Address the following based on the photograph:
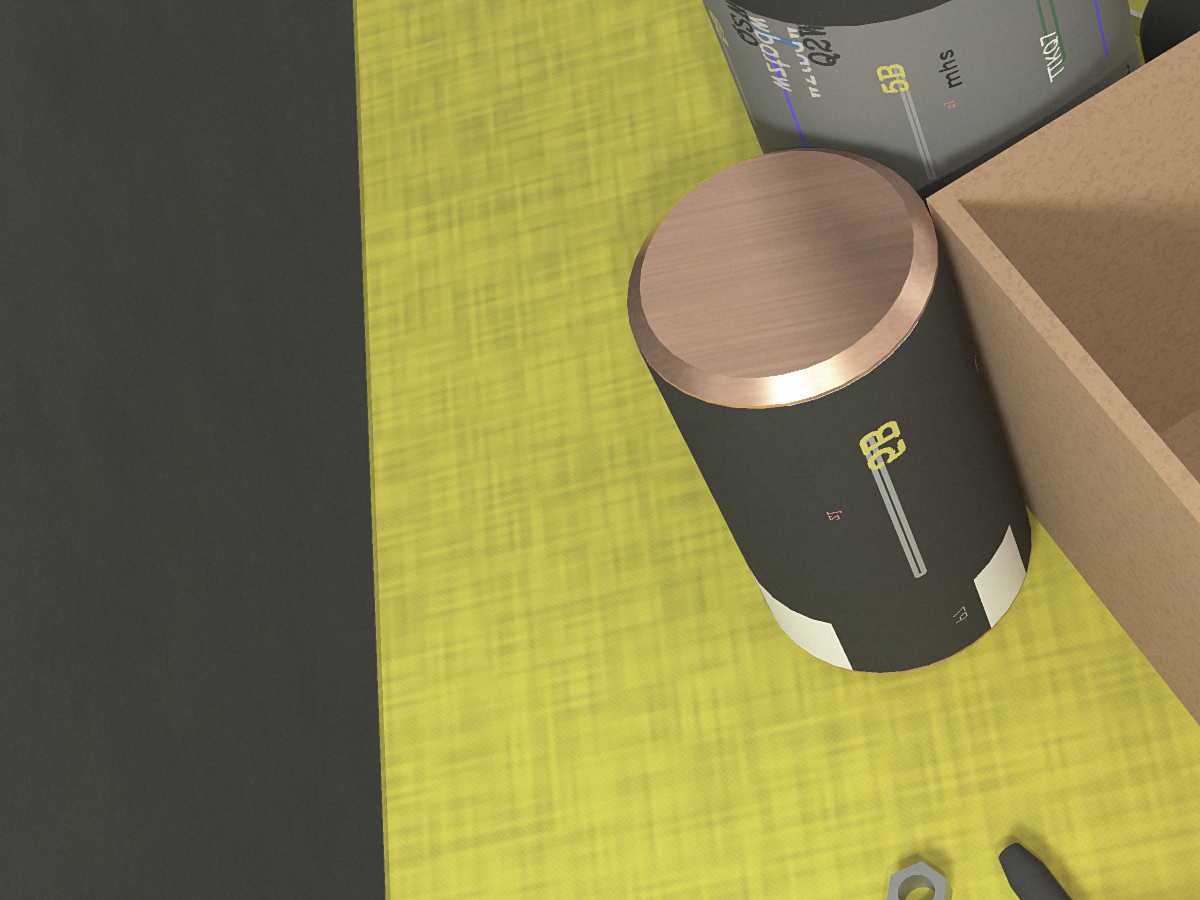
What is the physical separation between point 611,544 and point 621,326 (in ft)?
0.225

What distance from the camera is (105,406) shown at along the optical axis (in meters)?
0.949

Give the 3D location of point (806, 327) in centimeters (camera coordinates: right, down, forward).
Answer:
(4.1, -2.5, 51.9)

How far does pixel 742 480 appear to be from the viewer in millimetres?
546

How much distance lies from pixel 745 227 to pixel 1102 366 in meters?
0.103

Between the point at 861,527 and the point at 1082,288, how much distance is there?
73 millimetres

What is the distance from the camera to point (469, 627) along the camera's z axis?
654 mm

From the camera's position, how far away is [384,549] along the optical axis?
67.6cm

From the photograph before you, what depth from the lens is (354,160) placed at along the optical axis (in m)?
1.365

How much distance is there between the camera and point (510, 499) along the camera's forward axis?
0.673 m

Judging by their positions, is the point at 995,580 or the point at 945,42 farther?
the point at 995,580

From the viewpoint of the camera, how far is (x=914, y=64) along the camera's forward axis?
0.523 m

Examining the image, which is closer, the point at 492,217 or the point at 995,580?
the point at 995,580

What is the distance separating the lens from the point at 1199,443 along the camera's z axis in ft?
2.020

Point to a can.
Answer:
(835, 405)

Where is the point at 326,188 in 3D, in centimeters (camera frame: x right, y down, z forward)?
(-13.8, -13.2, 130.1)

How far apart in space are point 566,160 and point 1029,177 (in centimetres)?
22.4

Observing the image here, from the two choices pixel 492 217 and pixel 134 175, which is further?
pixel 134 175
